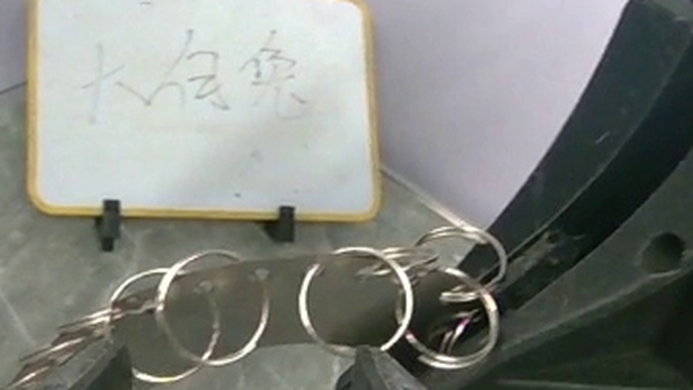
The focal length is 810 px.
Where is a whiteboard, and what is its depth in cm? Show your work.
Position in the image: (188, 95)
Edges: (30, 88), (374, 96)
Size in pixels = √((374 - 30)² + (96 - 88)²) = 344 px
Real size ≈ 29.9 cm
Distance = focal length × real size / size in pixels = 810 × 29.9 / 344 = 70.4 cm
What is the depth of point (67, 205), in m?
0.635
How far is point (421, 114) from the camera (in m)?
0.816
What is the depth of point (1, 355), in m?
0.562
